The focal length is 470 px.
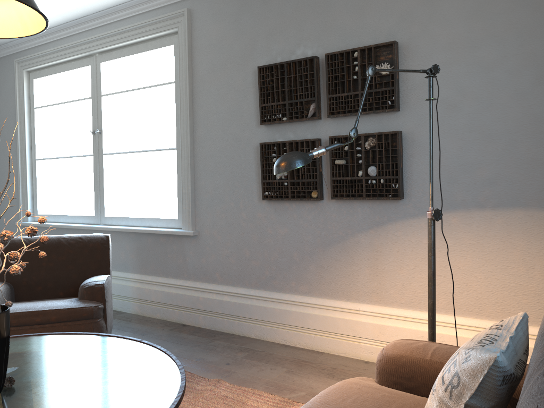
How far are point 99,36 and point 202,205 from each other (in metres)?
1.96

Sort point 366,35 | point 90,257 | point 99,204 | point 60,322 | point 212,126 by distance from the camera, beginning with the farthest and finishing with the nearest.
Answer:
point 99,204, point 212,126, point 90,257, point 366,35, point 60,322

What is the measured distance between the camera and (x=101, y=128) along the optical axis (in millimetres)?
4514

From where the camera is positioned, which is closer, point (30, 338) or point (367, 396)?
point (367, 396)

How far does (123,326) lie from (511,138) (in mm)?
3132

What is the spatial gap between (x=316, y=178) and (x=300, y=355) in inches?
46.7

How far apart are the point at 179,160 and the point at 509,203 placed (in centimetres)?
253

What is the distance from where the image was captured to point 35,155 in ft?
16.9

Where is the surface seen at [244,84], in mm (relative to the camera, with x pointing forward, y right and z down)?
(3523, -209, -869)

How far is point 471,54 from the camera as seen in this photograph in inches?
104

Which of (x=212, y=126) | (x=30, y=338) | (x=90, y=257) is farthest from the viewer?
(x=212, y=126)

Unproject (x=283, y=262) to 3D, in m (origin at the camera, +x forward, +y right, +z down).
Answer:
(3.39, 0.08, 0.44)

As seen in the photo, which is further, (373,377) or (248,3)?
(248,3)

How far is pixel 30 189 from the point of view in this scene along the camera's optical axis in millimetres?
5192

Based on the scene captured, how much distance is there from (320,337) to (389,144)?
1364 mm

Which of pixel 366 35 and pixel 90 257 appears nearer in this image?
pixel 366 35

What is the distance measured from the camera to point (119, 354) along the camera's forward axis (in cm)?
182

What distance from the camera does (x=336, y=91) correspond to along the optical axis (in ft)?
10.1

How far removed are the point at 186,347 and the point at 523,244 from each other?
2.25 metres

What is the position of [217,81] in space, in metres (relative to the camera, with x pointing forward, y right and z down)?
(3.66, -0.43, -0.93)

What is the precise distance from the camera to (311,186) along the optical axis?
3169 mm

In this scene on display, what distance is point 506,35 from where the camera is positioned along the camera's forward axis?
2.55 metres

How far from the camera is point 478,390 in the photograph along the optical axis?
1.06 m
